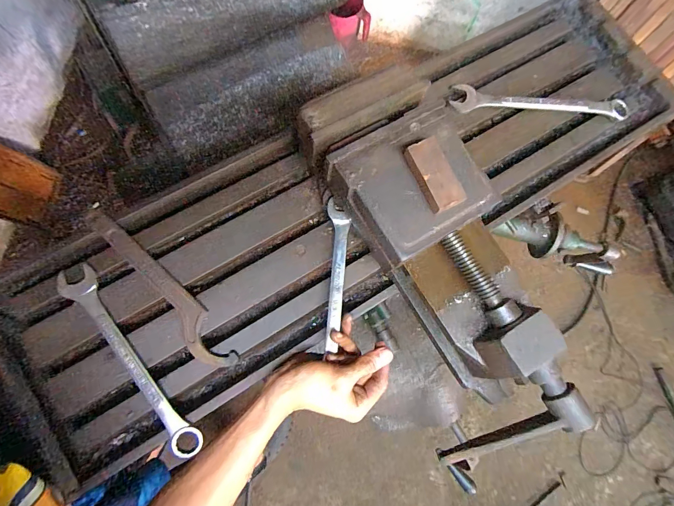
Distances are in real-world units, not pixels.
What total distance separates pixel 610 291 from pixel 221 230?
167.8 cm

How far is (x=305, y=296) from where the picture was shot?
1.437ft

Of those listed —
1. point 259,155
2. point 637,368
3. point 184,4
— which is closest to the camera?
point 259,155

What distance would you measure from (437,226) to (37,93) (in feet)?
5.195

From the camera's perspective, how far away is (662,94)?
571 mm

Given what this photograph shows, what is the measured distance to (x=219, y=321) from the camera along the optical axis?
0.422 meters

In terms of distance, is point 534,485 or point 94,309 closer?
point 94,309

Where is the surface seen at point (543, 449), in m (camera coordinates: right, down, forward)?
(0.766, 0.729, 1.326)

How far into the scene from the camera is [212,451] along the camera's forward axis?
370 millimetres

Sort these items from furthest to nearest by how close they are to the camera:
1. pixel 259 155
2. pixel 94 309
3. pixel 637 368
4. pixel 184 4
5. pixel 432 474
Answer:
pixel 637 368 > pixel 432 474 > pixel 184 4 > pixel 259 155 > pixel 94 309

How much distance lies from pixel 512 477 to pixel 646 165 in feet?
4.619

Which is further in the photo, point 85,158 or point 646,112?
point 85,158

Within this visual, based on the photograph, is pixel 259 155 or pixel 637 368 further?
pixel 637 368

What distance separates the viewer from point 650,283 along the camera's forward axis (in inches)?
60.62

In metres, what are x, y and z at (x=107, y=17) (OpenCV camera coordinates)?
(-0.329, -0.337, 0.513)

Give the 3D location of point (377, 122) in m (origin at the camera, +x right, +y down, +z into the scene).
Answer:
(0.046, -0.149, 0.410)

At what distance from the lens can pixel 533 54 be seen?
0.576 m

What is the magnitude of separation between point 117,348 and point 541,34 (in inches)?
29.98

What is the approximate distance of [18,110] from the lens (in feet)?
4.025

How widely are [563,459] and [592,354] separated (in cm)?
44.1

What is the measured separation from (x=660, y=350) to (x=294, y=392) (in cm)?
179.9

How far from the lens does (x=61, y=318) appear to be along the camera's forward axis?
40.9 cm

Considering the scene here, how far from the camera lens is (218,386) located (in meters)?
0.430
